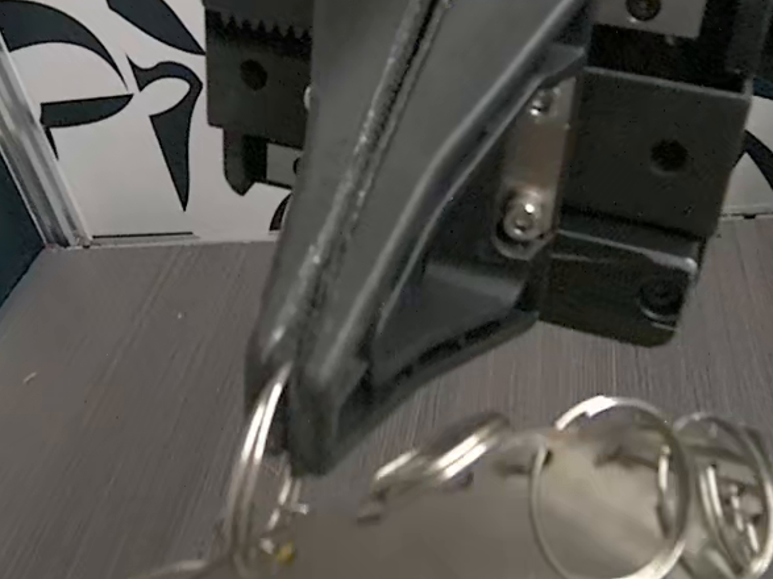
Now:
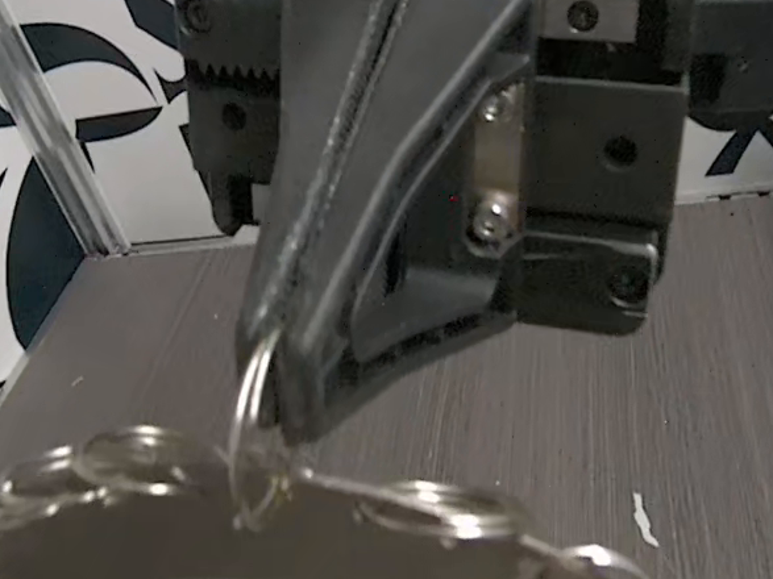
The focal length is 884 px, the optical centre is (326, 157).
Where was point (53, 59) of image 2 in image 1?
[20, 38]
